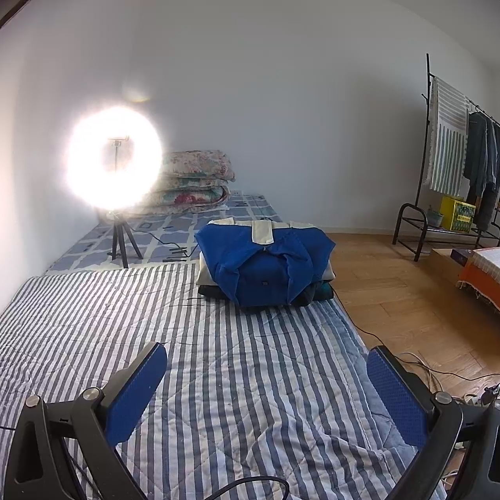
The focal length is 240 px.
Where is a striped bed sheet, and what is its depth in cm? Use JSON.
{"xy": [268, 391], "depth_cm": 34.8}
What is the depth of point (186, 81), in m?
1.25
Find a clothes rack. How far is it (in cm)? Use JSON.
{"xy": [421, 224], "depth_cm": 166.2}
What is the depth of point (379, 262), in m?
1.58
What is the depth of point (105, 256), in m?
0.76
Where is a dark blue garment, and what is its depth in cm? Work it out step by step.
Pixel: (255, 275)
Endpoints: (207, 264), (325, 268)
Apparent span = sqrt((325 - 207)**2 + (268 - 264)**2) = 118 px
Real span ~ 24.6 cm
Distance = focal length * real span / apparent span = 240 * 24.6 / 118 = 50.0 cm
